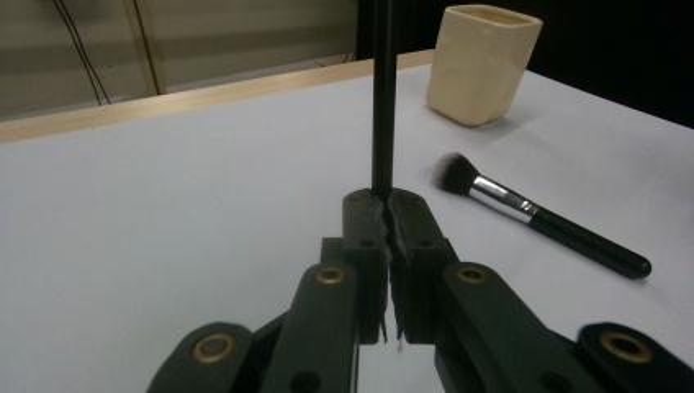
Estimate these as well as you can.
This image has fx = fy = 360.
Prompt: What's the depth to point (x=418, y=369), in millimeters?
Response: 182 mm.

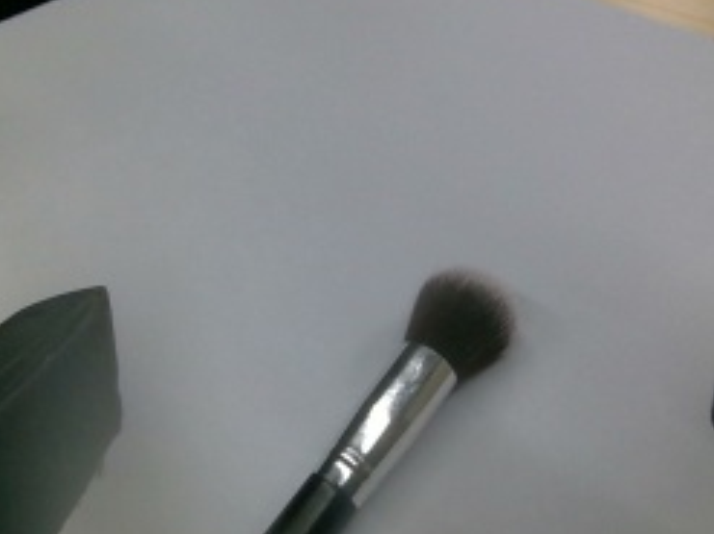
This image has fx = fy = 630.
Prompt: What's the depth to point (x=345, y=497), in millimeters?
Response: 173 mm.

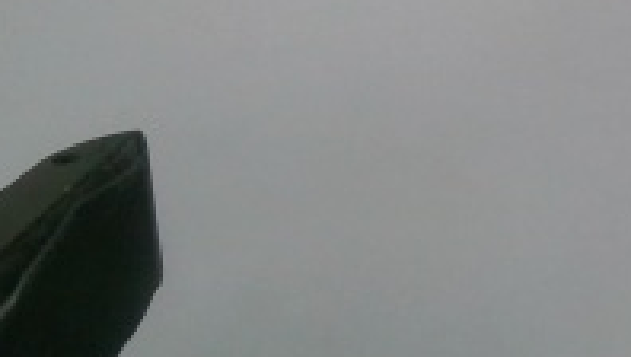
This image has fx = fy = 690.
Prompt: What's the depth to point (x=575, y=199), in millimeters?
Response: 252 mm.

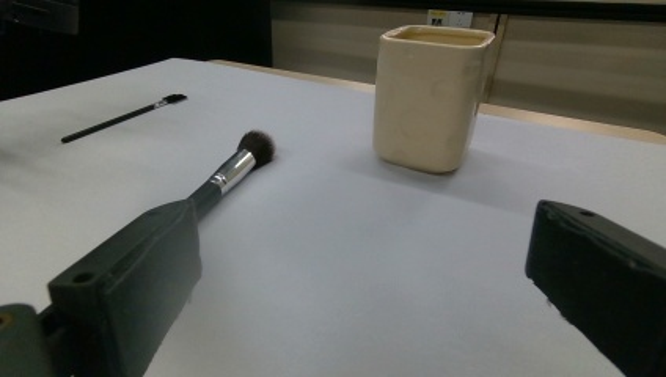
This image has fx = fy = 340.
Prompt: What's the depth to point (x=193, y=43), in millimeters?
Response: 1290 mm.

